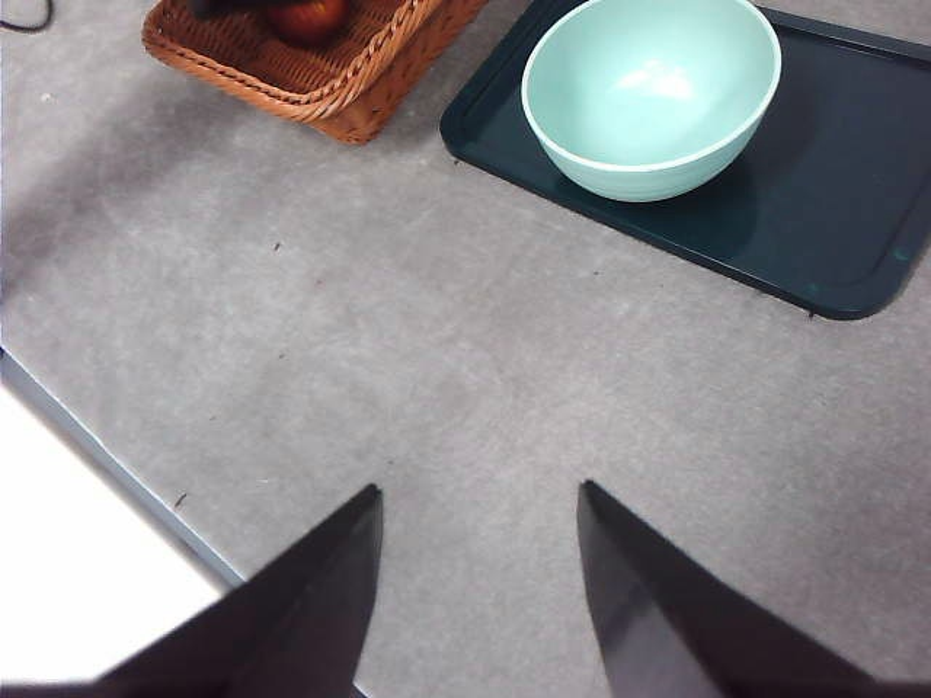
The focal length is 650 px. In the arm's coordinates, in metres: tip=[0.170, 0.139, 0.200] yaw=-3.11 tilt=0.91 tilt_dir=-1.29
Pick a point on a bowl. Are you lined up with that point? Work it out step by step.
Bowl: at (645, 93)
Going straight down, the gripper lands at: (602, 617)
Offset right in the picture ~ 0.049 m
Offset up in the picture ~ 0.272 m
Picture right, in the arm's axes = (cos(yaw), sin(yaw)) = (cos(-3.11), sin(-3.11)) = (-1.000, -0.032)
Picture up, in the arm's axes = (-sin(yaw), cos(yaw)) = (0.032, -1.000)
Move = offset right * picture right + offset up * picture up = 0.049 * (-1.000, -0.032) + 0.272 * (0.032, -1.000) = (-0.040, -0.274) m
Goal = tip + move = (0.170, 0.139) + (-0.040, -0.274) = (0.130, -0.135) m
Length of the move = sqrt((-0.040)**2 + (-0.274)**2) = 0.277 m
Lined up (within 0.02 m)? 0.277 >= 0.02, so no
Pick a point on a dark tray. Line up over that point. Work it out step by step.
Dark tray: at (816, 218)
Going straight down, the gripper lands at: (602, 617)
Offset right in the picture ~ 0.119 m
Offset up in the picture ~ 0.177 m
Picture right, in the arm's axes = (cos(yaw), sin(yaw)) = (cos(-3.11), sin(-3.11)) = (-1.000, -0.032)
Picture up, in the arm's axes = (-sin(yaw), cos(yaw)) = (0.032, -1.000)
Move = offset right * picture right + offset up * picture up = 0.119 * (-1.000, -0.032) + 0.177 * (0.032, -1.000) = (-0.113, -0.181) m
Goal = tip + move = (0.170, 0.139) + (-0.113, -0.181) = (0.057, -0.042) m
Length of the move = sqrt((-0.113)**2 + (-0.181)**2) = 0.213 m
Lined up before moving (within 0.02 m)? 0.213 >= 0.02, so no
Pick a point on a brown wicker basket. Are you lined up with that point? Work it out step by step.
Brown wicker basket: at (344, 87)
Going straight down, the gripper lands at: (602, 617)
Offset right in the picture ~ -0.109 m
Offset up in the picture ~ 0.264 m
Picture right, in the arm's axes = (cos(yaw), sin(yaw)) = (cos(-3.11), sin(-3.11)) = (-1.000, -0.032)
Picture up, in the arm's axes = (-sin(yaw), cos(yaw)) = (0.032, -1.000)
Move = offset right * picture right + offset up * picture up = -0.109 * (-1.000, -0.032) + 0.264 * (0.032, -1.000) = (0.117, -0.261) m
Goal = tip + move = (0.170, 0.139) + (0.117, -0.261) = (0.287, -0.122) m
Length of the move = sqrt(0.117**2 + (-0.261)**2) = 0.286 m
Lined up (within 0.02 m)? 0.286 >= 0.02, so no
